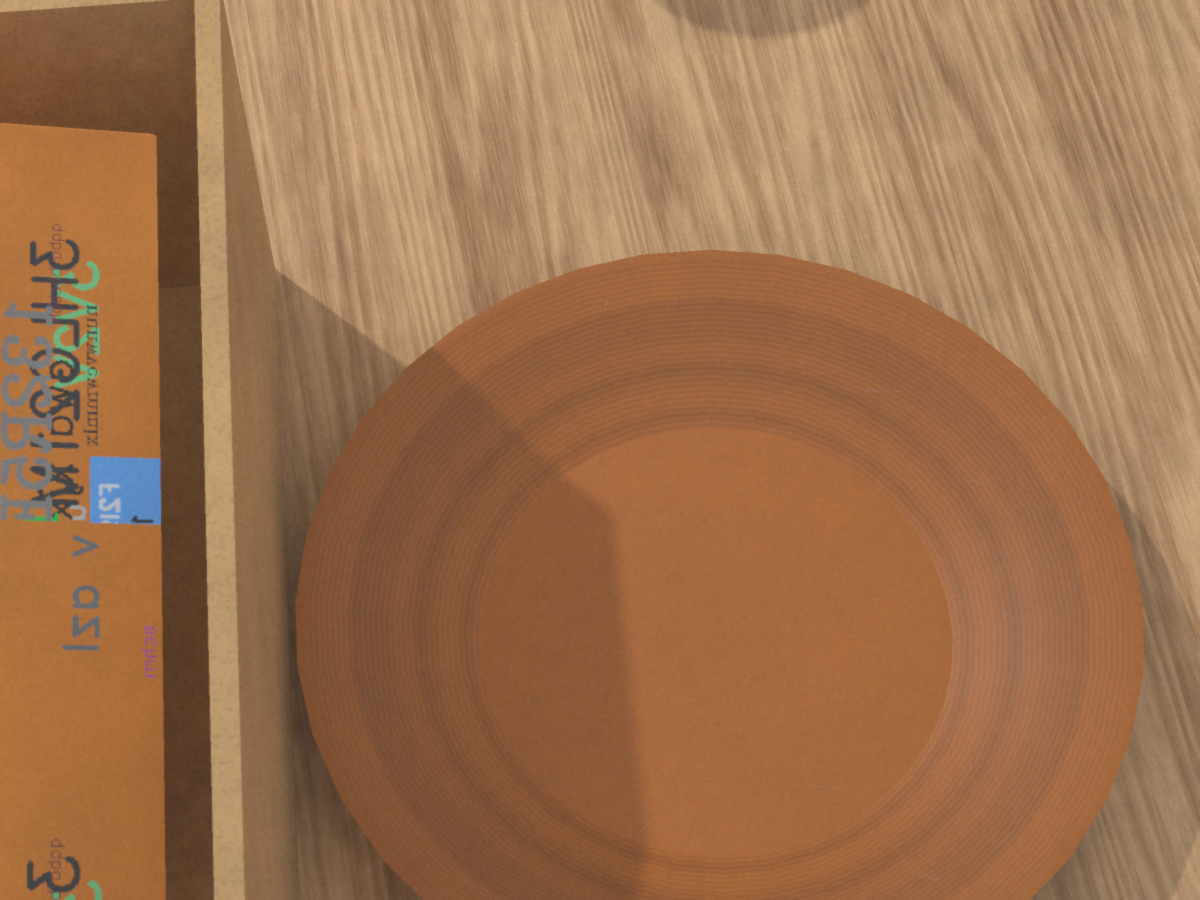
Compute the norm of the vector from point (47, 763) to point (171, 700). I need it in cm. Number only.
Answer:
11.7
Compute the norm of the vector from point (491, 723) to the plate at (718, 600). I need it in cm. Number only.
Answer:
6.5
Compute the norm of the vector from point (1048, 853) to point (1029, 656). I need it in cm. Number only.
Answer:
5.4
Compute the norm of the vector from point (1071, 730) to point (512, 770). I need it in cm. Number only.
Answer:
13.2
How far does the plate at (718, 600) lie from the point of view of this shot? I need it in cm. Number only.
Answer:
64.9
please estimate depth for point (1071, 730)
I need it in cm. Number only.
Answer:
61.8
point (171, 700) or point (47, 763) nearer to camera
Answer:
point (47, 763)
